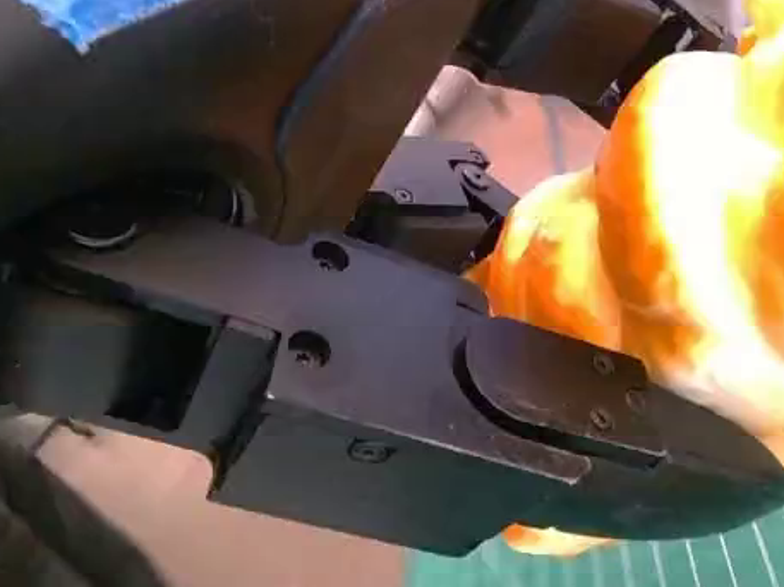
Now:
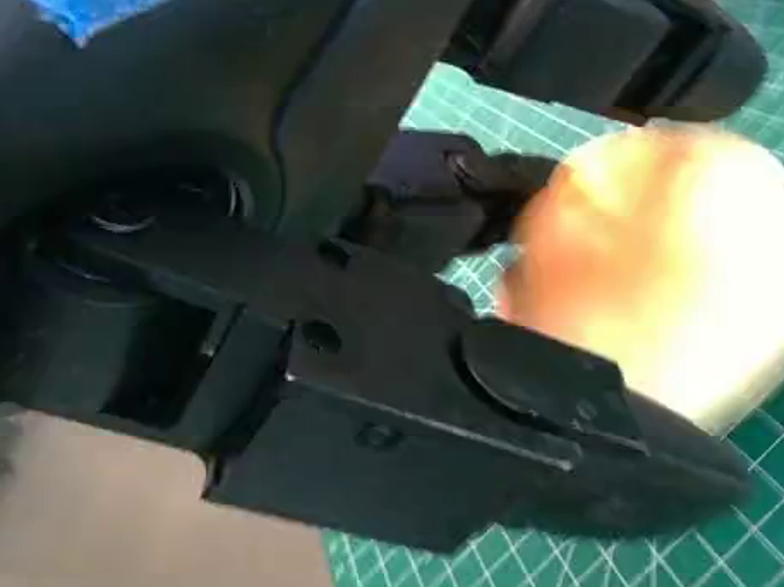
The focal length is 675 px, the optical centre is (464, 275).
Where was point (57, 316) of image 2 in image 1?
on the gripper
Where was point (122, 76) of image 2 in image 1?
on the gripper
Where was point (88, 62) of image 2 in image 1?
on the gripper
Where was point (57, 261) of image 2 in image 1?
on the gripper
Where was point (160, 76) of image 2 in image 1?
on the gripper
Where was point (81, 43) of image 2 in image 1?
on the gripper
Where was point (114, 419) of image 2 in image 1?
on the gripper
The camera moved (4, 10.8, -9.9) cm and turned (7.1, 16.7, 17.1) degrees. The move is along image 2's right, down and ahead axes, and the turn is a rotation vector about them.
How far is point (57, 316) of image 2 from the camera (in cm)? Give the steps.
In image 1: it moves with the camera, so can't triangulate
Depth ≈ 5.5 cm
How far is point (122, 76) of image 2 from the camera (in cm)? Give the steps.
In image 1: it moves with the camera, so can't triangulate
Depth ≈ 5.2 cm
